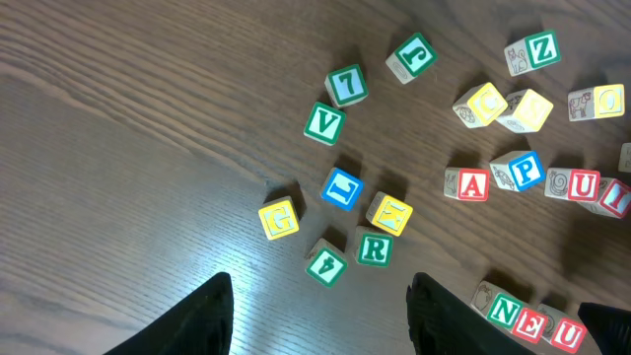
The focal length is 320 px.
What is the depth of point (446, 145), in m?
0.324
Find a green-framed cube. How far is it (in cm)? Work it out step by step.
Position in the image: (345, 83)
Edges: (329, 93), (364, 80)
Span in pixels = sqrt((364 - 329)^2 + (93 - 80)^2) = 37 px
Real span ≈ 3.3 cm
Distance = focal length * real span / span in pixels = 320 * 3.3 / 37 = 28.5 cm
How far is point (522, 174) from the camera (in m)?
0.300
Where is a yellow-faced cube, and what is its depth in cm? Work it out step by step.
Position in the image: (277, 212)
Edges: (273, 201), (284, 235)
Span in pixels = sqrt((284 - 273)^2 + (235 - 201)^2) = 36 px
Real span ≈ 3.3 cm
Distance = focal length * real span / span in pixels = 320 * 3.3 / 36 = 29.3 cm
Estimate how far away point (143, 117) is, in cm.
30.6
